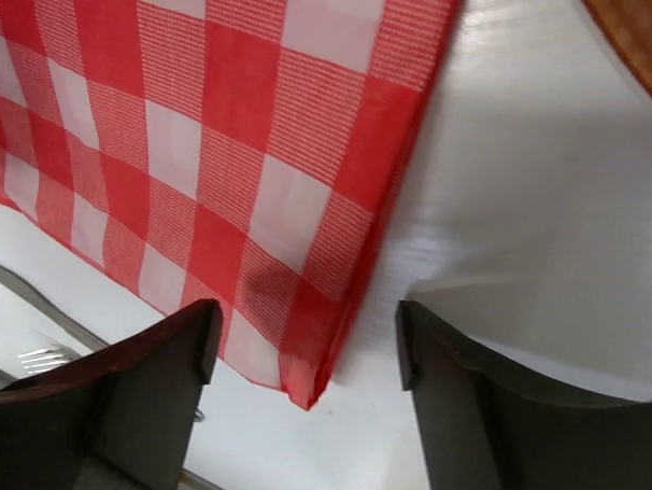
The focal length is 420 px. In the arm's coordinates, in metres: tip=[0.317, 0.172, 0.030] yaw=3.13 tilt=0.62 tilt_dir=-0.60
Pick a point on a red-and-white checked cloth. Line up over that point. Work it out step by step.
Red-and-white checked cloth: at (210, 148)
Where the gripper would land: (316, 300)
Error right in the image ≈ -0.045 m
Error up in the image ≈ 0.049 m
Image right, in the arm's axes = (cos(yaw), sin(yaw)) = (cos(3.13), sin(3.13)) = (-1.000, 0.012)
Image up, in the arm's axes = (-sin(yaw), cos(yaw)) = (-0.012, -1.000)
Move = error right × image right + error up × image up = -0.045 × (-1.000, 0.012) + 0.049 × (-0.012, -1.000) = (0.044, -0.050) m
New position = tip + move = (0.317, 0.172) + (0.044, -0.050) = (0.361, 0.122) m
Length of the move = √(0.044² + (-0.050)²) = 0.067 m
Lined up to begin with (within 0.02 m)? 0.067 ≥ 0.02, so no
